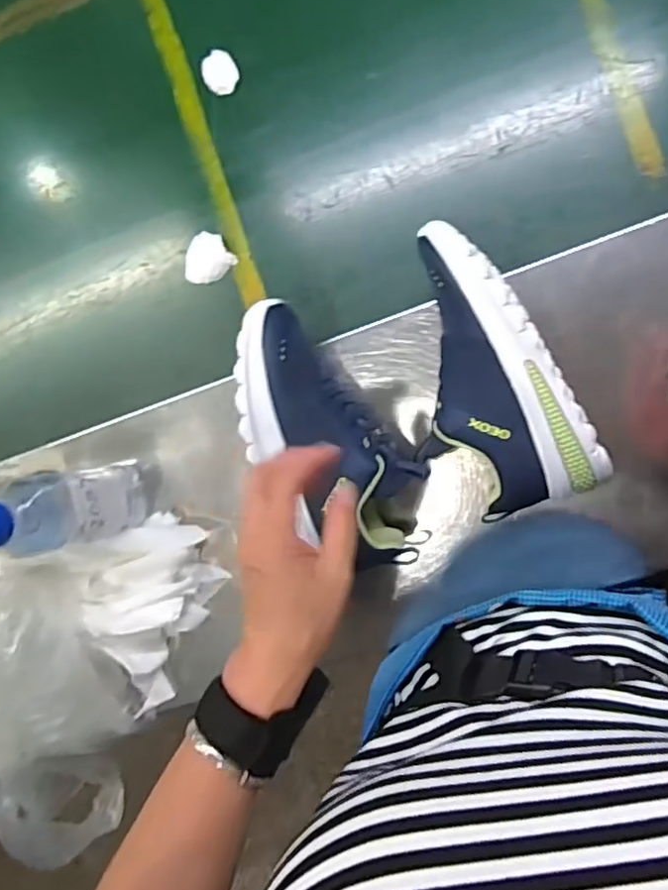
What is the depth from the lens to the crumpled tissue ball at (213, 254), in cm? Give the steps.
Edges: (205, 230), (205, 285)
Real size across the line of sight ≈ 4.9 cm
Size in the image = 285 − 230 = 55 px
Focal length ≈ 640 px
Depth = focal length × real size ÷ size in the image = 640 × 4.9 ÷ 55 = 57.0 cm
